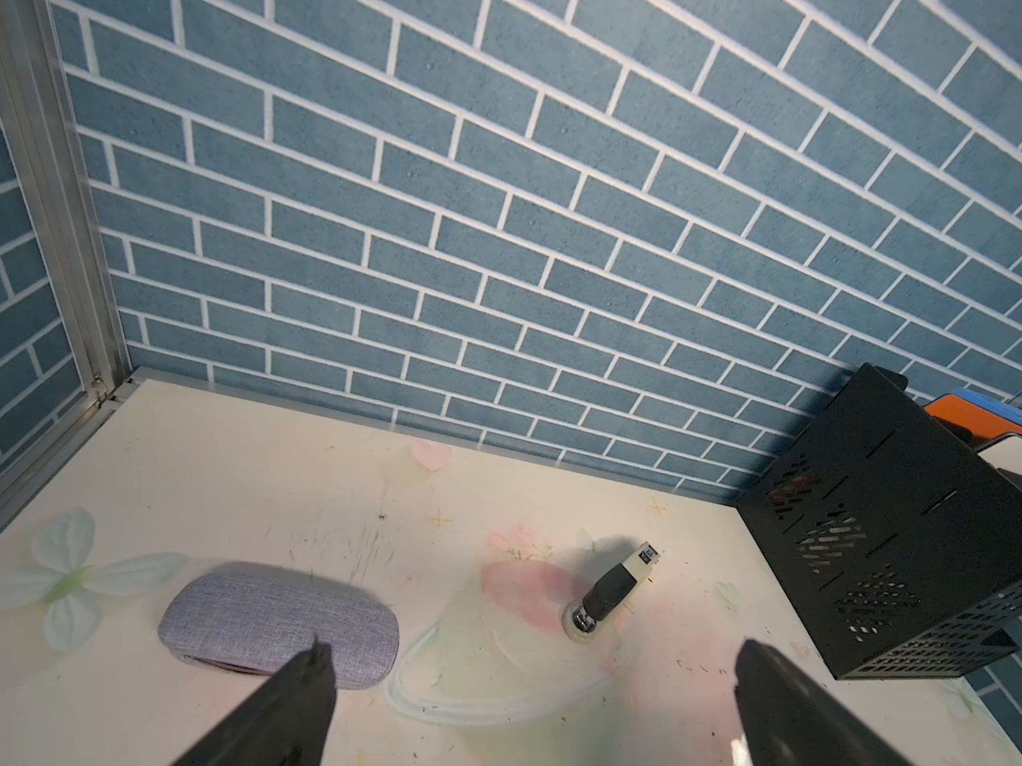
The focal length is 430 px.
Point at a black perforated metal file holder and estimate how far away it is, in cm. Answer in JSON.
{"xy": [911, 551], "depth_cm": 46.1}
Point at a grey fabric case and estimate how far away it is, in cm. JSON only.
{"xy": [237, 623], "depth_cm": 31.1}
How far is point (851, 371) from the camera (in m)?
0.579
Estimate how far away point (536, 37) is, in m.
0.349
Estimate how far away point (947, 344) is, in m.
0.566
